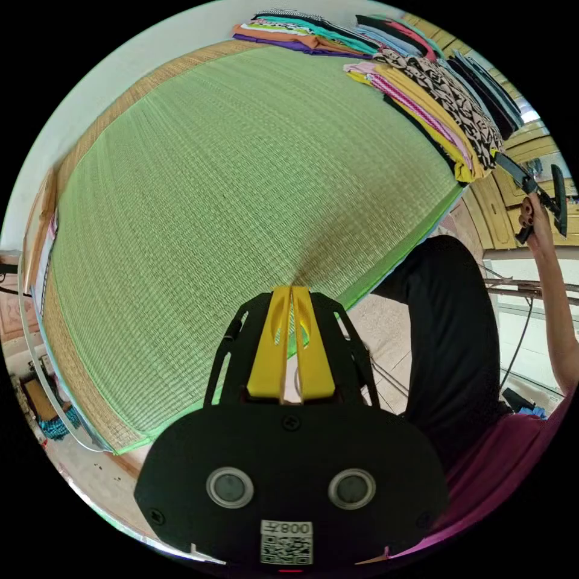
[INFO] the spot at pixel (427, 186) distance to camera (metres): 0.144
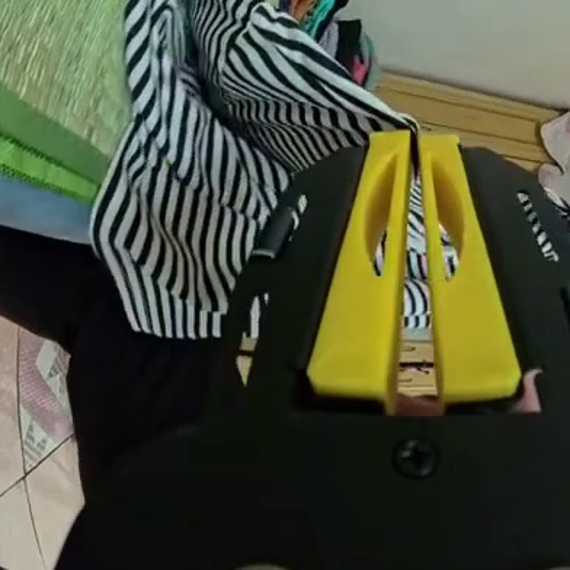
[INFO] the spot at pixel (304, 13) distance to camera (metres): 1.082
